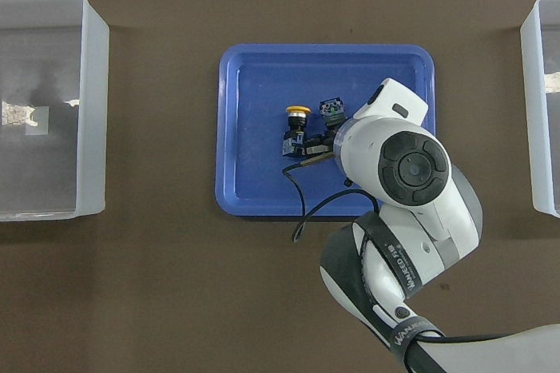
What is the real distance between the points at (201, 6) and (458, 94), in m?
0.446
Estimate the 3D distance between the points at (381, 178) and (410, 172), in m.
0.028
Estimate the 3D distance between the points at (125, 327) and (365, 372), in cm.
37.0
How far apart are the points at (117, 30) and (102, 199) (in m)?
0.273
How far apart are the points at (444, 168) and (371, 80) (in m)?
0.389
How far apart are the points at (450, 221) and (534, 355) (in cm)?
16.2
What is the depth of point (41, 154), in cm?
85.9
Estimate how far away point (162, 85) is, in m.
0.889
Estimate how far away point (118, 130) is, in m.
0.872
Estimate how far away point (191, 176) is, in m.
0.866
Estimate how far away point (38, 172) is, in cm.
85.7
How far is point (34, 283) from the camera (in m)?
0.834
